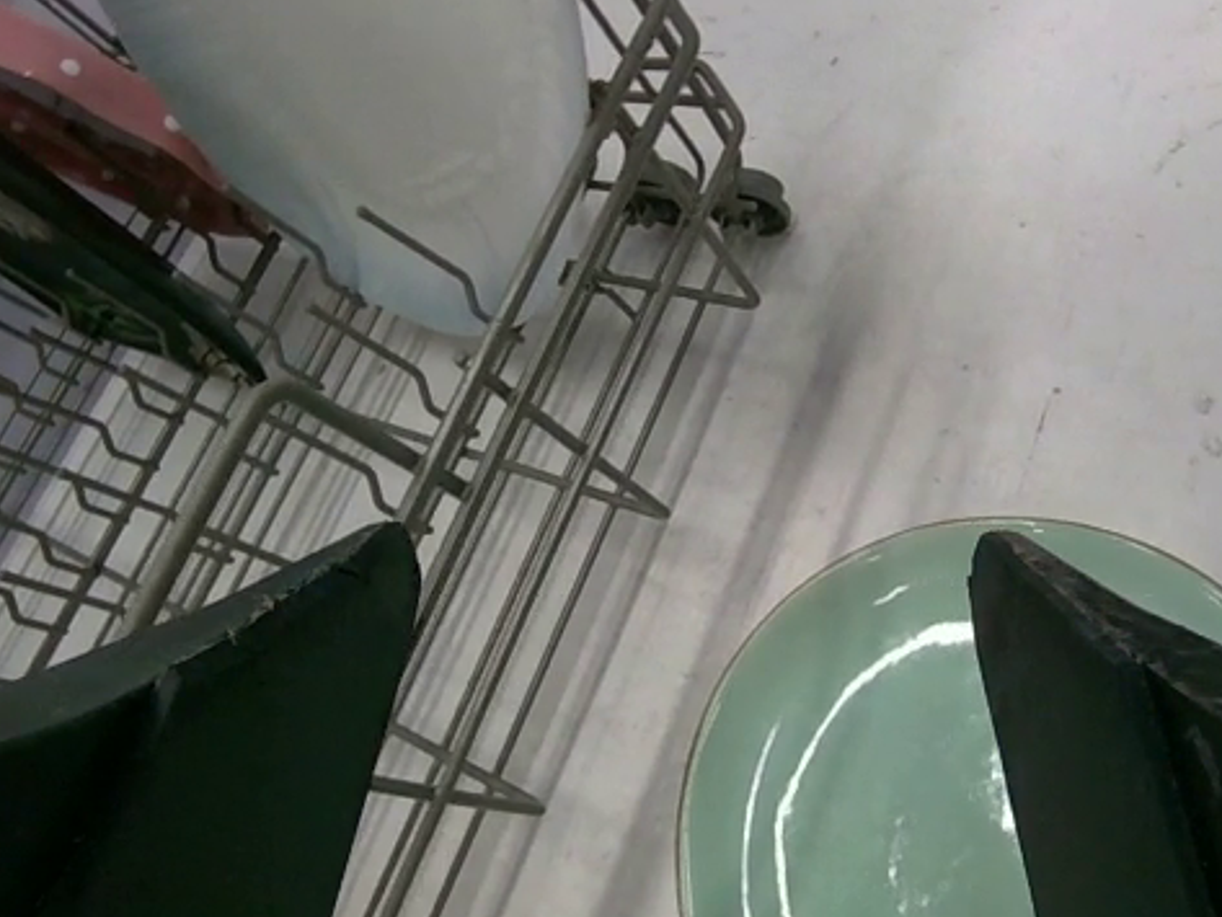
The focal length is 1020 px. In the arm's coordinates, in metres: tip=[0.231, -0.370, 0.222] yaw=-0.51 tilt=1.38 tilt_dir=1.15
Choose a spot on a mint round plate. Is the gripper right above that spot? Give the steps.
Mint round plate: pixel (856, 895)
Spot straight below the gripper: (972, 775)
Gap right in the picture ≈ -0.040 m
Gap up in the picture ≈ -0.035 m
Picture right, in the arm's axes = (cos(yaw), sin(yaw)) = (cos(-0.51), sin(-0.51)) = (0.873, -0.488)
Picture up, in the arm's axes = (-sin(yaw), cos(yaw)) = (0.488, 0.873)
Move = gap right * picture right + gap up * picture up = -0.040 * (0.873, -0.488) + (-0.035) * (0.488, 0.873) = (-0.052, -0.011) m
New position = tip + move = (0.231, -0.370) + (-0.052, -0.011) = (0.179, -0.381) m
Length of the move = sqrt((-0.052)^2 + (-0.011)^2) = 0.053 m
Lined up (within 0.02 m)? 0.053 >= 0.02, so no
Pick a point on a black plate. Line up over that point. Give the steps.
Black plate: pixel (29, 220)
Spot straight below the gripper: (972, 775)
Gap right in the picture ≈ -0.320 m
Gap up in the picture ≈ 0.204 m
Picture right, in the arm's axes = (cos(yaw), sin(yaw)) = (cos(-0.51), sin(-0.51)) = (0.873, -0.488)
Picture up, in the arm's axes = (-sin(yaw), cos(yaw)) = (0.488, 0.873)
Move = gap right * picture right + gap up * picture up = -0.320 * (0.873, -0.488) + 0.204 * (0.488, 0.873) = (-0.180, 0.334) m
New position = tip + move = (0.231, -0.370) + (-0.180, 0.334) = (0.051, -0.036) m
Length of the move = sqrt((-0.180)^2 + 0.334^2) = 0.379 m
Lined up to begin with (within 0.02 m)? 0.379 >= 0.02, so no
